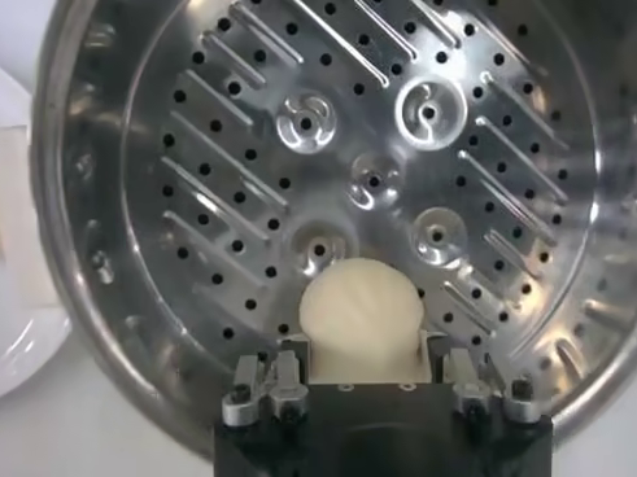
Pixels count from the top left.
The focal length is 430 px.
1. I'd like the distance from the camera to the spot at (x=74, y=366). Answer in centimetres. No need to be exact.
That's 40 cm.
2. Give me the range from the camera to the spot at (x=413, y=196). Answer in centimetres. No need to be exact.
24 cm or so.
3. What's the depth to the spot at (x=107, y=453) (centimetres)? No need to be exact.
Depth: 41 cm.
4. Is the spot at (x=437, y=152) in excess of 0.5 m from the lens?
No.
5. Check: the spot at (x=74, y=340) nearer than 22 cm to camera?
No.
